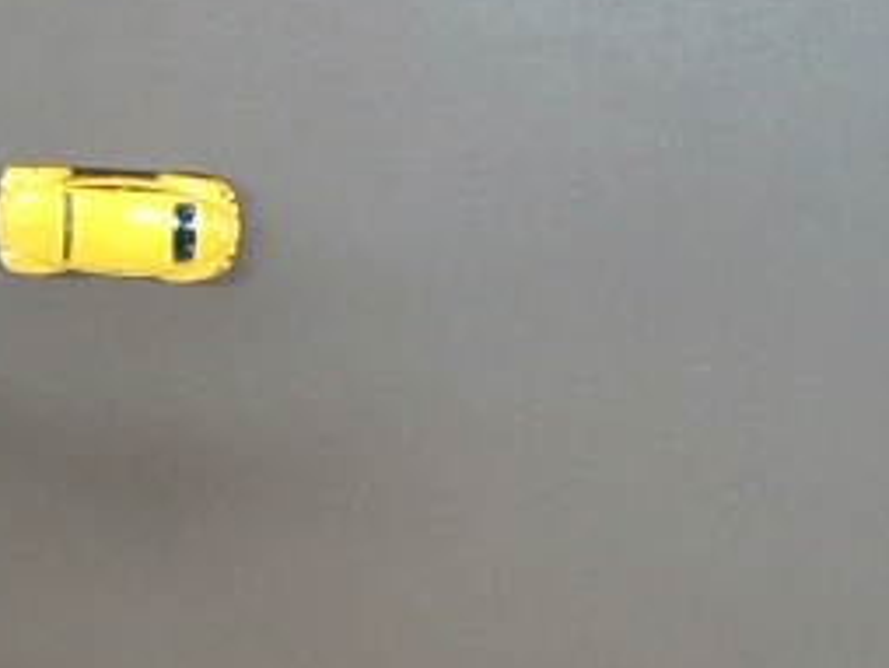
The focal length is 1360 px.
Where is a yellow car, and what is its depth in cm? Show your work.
Position in the image: (162, 225)
Endpoints: (114, 275), (119, 174)
Size in pixels = sqrt((119 - 114)**2 + (275 - 174)**2) = 101 px
Physical size ~ 4.2 cm
Distance from the camera = focal length * physical size / size in pixels = 1360 * 4.2 / 101 = 56.6 cm
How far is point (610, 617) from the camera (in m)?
0.611
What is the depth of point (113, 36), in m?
0.590
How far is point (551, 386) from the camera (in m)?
0.597
